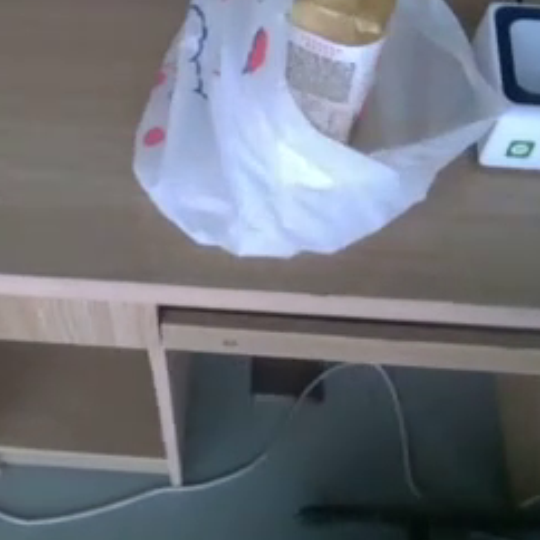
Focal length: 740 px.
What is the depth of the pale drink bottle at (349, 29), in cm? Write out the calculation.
Physical size ≈ 6.1 cm
Edge pixels: (290, 10), (385, 42)
Size in pixels = √((385 - 290)² + (42 - 10)²) = 100 px
Distance from the camera = focal length × physical size / size in pixels = 740 × 6.1 / 100 = 45.1 cm
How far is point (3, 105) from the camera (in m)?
0.577
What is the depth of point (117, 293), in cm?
49.9
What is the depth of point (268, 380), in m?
1.189
